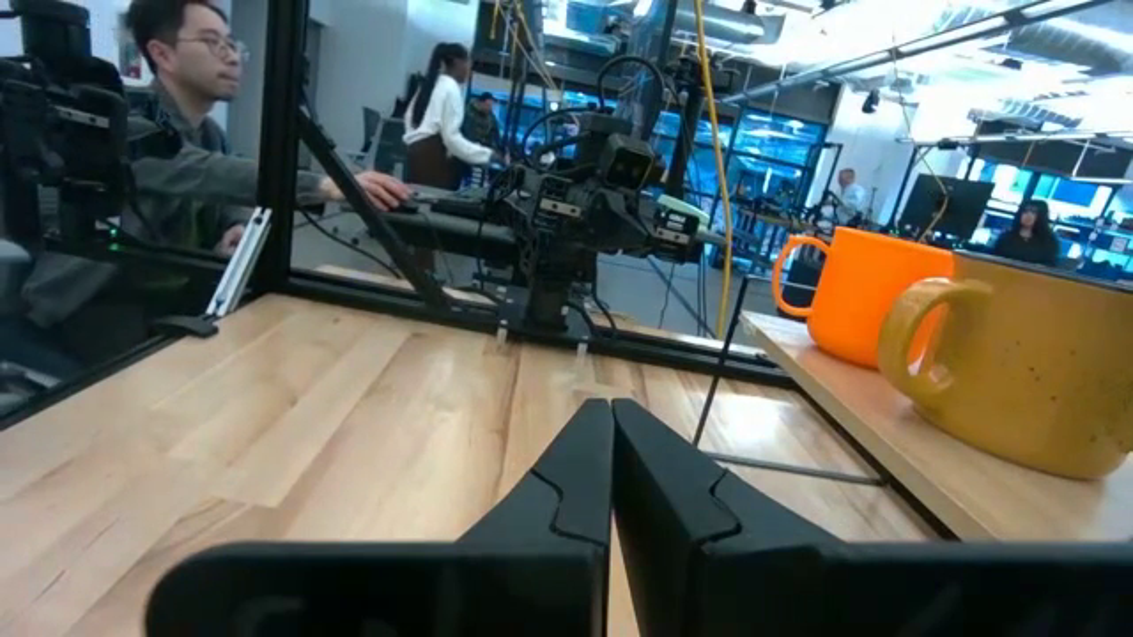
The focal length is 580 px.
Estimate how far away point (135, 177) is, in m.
0.779
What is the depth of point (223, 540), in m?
0.331
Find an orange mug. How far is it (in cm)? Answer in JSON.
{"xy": [875, 262], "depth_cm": 38.6}
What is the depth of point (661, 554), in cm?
7.4
